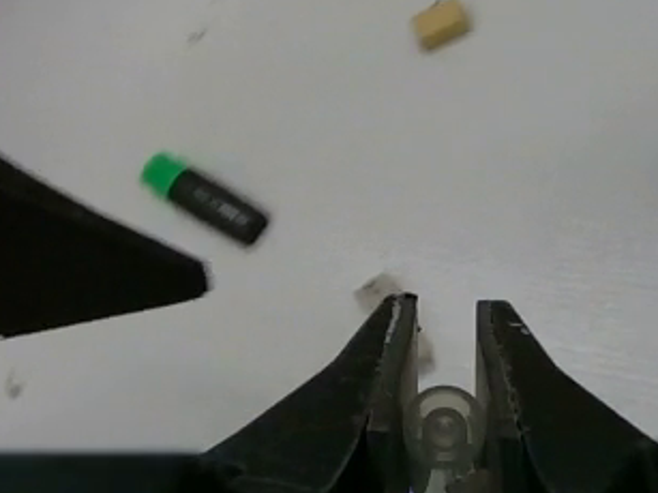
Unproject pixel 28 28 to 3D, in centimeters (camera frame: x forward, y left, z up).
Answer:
(74.3, 25.2, 18.5)

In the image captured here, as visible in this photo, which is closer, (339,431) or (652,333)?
(339,431)

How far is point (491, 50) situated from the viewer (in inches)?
19.22

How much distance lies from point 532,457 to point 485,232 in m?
0.366

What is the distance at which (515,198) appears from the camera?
0.436 meters

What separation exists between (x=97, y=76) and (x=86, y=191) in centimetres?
10.8

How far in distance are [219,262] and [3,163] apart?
0.893ft

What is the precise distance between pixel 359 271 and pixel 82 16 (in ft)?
1.267

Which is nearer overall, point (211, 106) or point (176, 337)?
point (176, 337)

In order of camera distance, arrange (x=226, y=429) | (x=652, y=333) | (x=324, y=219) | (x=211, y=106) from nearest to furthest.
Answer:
(x=652, y=333)
(x=226, y=429)
(x=324, y=219)
(x=211, y=106)

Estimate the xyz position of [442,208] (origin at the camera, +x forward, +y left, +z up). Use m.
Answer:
(0.456, -0.062, 0.020)

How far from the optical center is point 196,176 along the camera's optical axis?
0.541 metres

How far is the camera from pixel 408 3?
539mm

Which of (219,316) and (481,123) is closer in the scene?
(481,123)

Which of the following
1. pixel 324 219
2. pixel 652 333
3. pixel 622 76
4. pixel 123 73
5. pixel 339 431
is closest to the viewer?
pixel 339 431

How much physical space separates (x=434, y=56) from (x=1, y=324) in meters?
0.318

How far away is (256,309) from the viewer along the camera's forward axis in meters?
0.490

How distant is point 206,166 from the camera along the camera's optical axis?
0.561m

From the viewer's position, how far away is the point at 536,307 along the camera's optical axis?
40.4 cm

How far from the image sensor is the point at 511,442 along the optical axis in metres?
0.084

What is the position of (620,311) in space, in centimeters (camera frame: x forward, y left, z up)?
(38.2, -13.6, -3.1)

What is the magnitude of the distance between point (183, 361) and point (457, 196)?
182 mm

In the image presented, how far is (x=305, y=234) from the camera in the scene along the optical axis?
496 mm
